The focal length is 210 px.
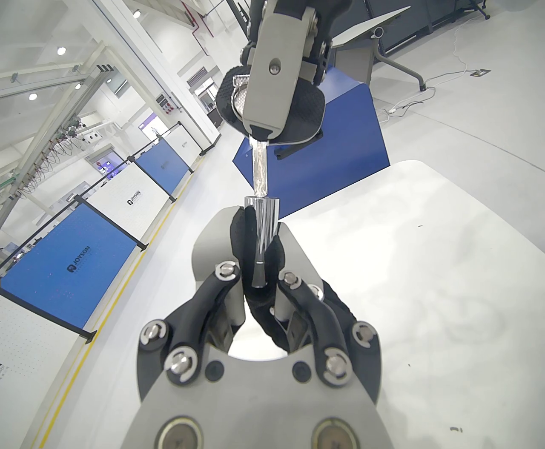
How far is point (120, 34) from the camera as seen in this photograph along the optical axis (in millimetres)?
3746

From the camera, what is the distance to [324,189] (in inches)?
25.26

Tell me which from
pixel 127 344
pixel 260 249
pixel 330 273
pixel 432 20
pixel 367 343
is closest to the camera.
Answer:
pixel 367 343

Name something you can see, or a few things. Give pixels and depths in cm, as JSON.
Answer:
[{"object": "chrome lock", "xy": [264, 213], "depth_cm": 11.2}, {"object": "key", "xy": [259, 170], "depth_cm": 11.3}]

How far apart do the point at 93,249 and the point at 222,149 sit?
370.8 cm

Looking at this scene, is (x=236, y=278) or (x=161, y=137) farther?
(x=161, y=137)

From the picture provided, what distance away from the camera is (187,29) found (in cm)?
510.8

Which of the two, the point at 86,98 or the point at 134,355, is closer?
the point at 134,355

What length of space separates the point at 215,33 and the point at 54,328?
23.462ft

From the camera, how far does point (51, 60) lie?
3603 mm

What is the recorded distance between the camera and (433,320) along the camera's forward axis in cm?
27.3

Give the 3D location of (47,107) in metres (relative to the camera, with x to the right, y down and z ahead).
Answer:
(-4.820, -2.747, 4.152)

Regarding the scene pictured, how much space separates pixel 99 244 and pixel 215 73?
19.309 feet

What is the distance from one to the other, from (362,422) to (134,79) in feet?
20.317

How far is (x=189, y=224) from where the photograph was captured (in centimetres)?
292.0

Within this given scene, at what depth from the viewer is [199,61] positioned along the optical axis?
18.349 ft

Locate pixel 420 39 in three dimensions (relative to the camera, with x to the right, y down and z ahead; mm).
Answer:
(2528, -3012, 2912)

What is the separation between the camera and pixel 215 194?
3191mm
